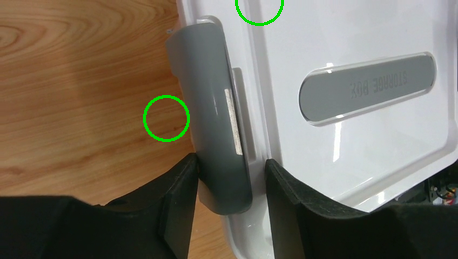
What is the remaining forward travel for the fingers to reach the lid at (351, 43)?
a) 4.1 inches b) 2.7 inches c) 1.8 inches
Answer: b) 2.7 inches
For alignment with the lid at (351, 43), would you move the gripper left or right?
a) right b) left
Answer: a) right
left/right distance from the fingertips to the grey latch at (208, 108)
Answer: Left: 0.5 inches
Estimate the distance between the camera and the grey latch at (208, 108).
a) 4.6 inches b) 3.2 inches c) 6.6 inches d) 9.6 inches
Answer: a) 4.6 inches
